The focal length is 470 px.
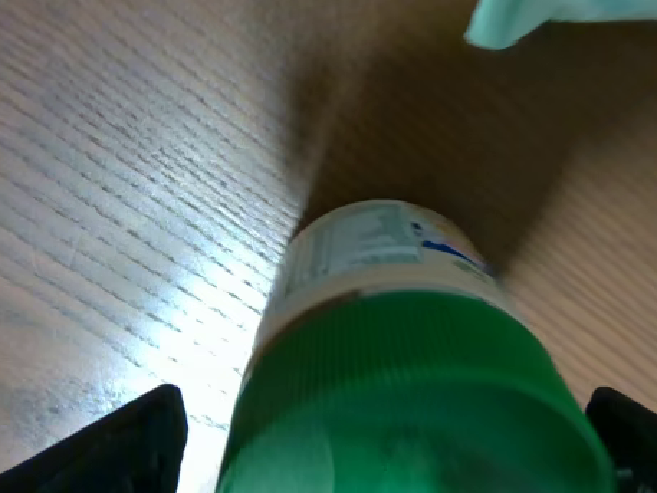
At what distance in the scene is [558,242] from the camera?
14.4 cm

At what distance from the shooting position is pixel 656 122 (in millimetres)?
129

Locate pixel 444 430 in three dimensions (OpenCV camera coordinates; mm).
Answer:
(17, 27, 66)

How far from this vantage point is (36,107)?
0.13 metres

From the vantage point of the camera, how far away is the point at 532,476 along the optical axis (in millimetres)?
68

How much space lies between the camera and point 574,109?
12.9 cm

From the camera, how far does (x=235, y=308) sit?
0.15 metres

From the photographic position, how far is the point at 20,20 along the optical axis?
0.13m

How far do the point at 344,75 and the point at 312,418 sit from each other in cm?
9.4

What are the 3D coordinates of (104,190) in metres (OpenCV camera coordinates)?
(-0.064, -0.016, 0.142)

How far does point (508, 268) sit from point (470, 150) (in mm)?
42

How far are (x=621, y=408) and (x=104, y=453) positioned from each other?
0.279 feet

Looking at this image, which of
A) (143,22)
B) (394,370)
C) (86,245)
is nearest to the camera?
(394,370)

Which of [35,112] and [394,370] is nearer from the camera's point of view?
[394,370]

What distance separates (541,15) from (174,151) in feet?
0.33

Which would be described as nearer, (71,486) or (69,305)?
(71,486)

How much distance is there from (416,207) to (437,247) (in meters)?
0.04

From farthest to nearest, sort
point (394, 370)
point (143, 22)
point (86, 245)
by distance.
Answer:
point (86, 245)
point (143, 22)
point (394, 370)

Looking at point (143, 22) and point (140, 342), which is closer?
point (143, 22)

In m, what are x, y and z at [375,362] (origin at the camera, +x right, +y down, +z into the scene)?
(0.007, 0.017, 0.066)

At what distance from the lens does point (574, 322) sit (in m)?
0.15

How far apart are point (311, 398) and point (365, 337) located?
1.2cm

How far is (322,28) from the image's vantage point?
0.12 metres
